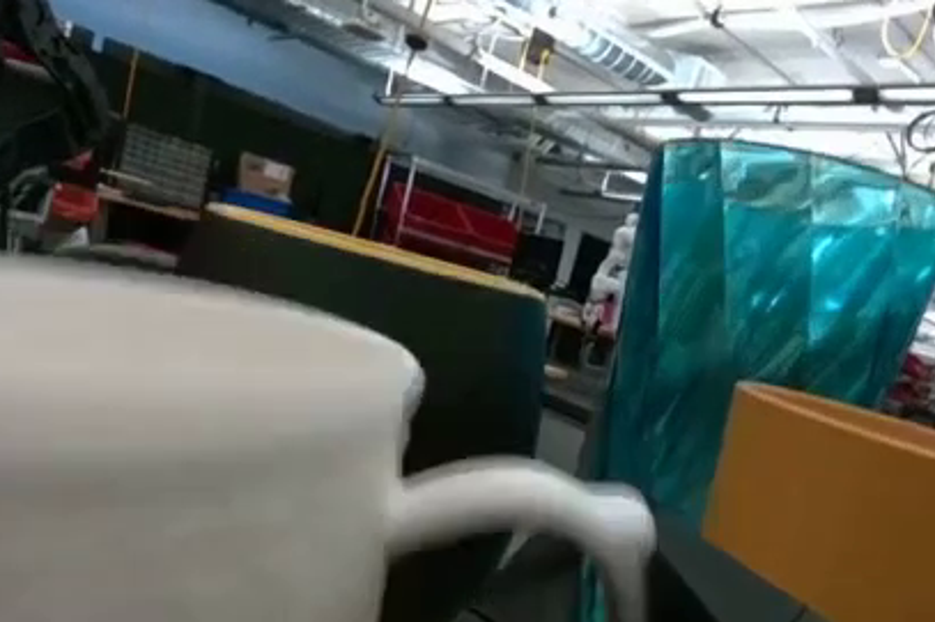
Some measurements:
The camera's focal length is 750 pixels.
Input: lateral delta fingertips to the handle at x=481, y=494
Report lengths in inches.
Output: 0.7 in to the left to line up with the handle at x=481, y=494.
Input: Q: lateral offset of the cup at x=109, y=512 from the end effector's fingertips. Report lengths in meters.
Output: Around 0.051 m to the left.
